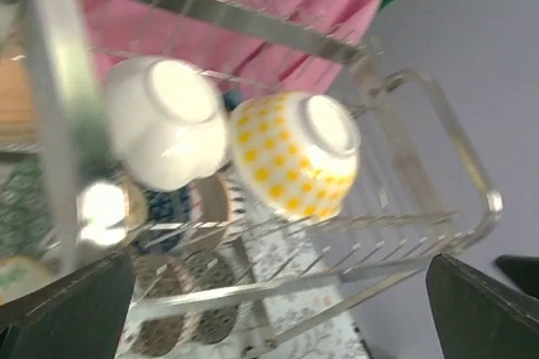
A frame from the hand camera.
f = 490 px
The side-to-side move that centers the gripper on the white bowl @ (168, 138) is 7.1 cm to the left.
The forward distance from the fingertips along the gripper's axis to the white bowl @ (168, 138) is 14.2 cm.
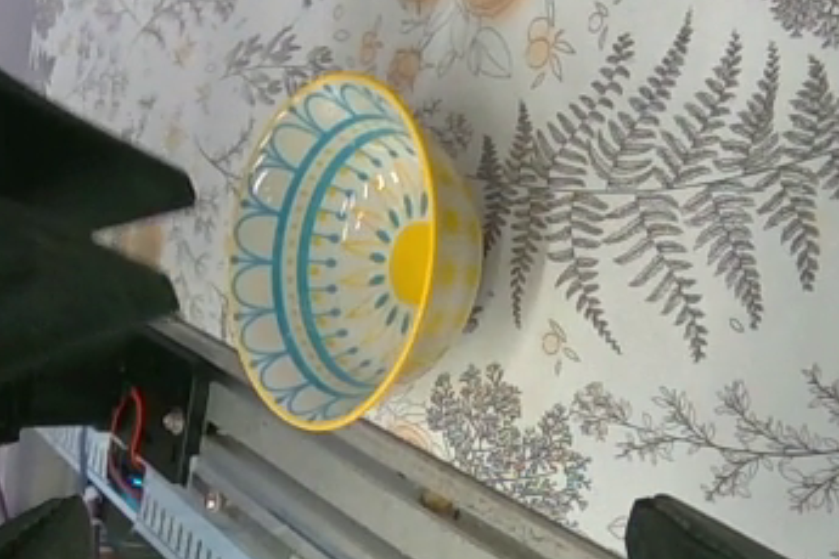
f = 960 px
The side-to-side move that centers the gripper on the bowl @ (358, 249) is 0.2 cm to the left.
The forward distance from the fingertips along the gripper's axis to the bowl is 20.5 cm.
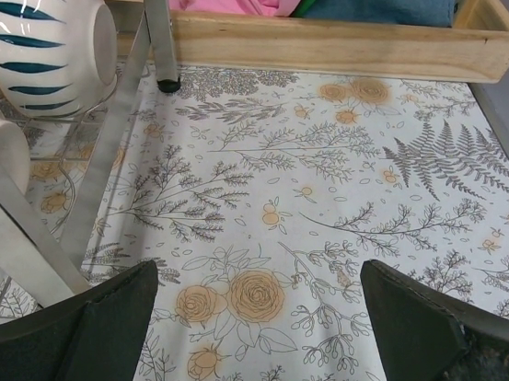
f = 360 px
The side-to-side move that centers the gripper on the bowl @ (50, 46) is 12.6 cm to the left.
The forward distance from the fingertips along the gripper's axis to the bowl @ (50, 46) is 13.5 cm.
